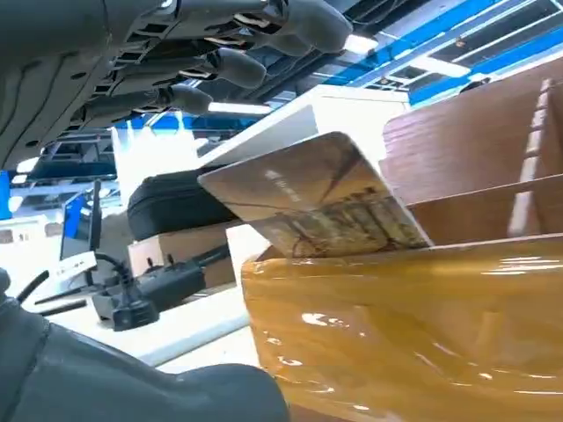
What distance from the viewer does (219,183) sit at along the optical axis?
117 millimetres

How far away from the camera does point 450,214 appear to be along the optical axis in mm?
141

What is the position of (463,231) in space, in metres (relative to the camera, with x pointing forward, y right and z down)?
(0.140, 0.064, 0.007)

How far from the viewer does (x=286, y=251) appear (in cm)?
14.6

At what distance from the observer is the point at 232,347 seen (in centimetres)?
31.4

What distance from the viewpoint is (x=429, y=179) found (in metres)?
0.253

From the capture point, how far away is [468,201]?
0.136 meters

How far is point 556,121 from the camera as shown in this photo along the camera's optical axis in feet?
0.666

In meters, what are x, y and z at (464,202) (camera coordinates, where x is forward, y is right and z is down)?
(0.137, 0.063, -0.003)

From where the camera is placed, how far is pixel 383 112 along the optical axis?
54.4 cm

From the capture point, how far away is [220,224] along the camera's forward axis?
775 mm

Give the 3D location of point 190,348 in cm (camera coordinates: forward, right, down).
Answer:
(31.2, -7.6, 11.5)
